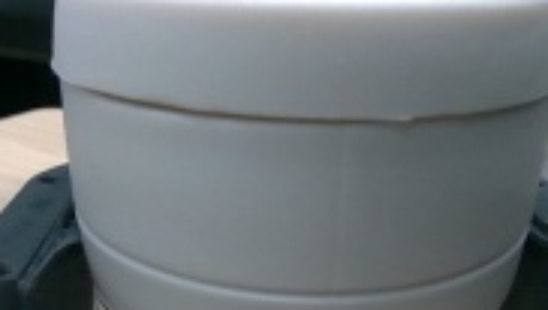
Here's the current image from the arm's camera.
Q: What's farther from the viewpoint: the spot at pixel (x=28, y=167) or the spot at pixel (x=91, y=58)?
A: the spot at pixel (x=28, y=167)
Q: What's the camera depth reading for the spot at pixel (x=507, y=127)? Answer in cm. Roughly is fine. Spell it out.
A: seven centimetres
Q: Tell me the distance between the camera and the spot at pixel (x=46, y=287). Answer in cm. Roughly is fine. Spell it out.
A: seven centimetres
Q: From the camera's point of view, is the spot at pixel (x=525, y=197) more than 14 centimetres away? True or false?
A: false
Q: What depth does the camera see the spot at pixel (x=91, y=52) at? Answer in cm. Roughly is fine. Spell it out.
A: six centimetres
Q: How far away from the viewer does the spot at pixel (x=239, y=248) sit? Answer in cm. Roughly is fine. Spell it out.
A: six centimetres
